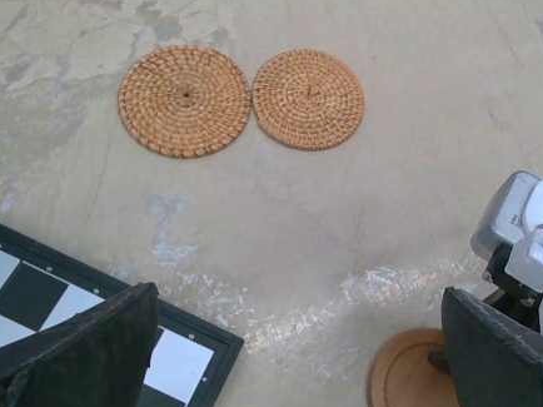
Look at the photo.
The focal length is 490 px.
**Question:** In a list sorted by decreasing x-coordinate, would an object exactly at the image centre come after or before the tan coaster at pixel (185, 95)?
**Answer:** Before

**Question:** If you swept your gaze across the photo from one side edge to the other, which edge, right or left, should you start from to reach the tan coaster at pixel (185, 95) as late as possible?
**Answer:** Right

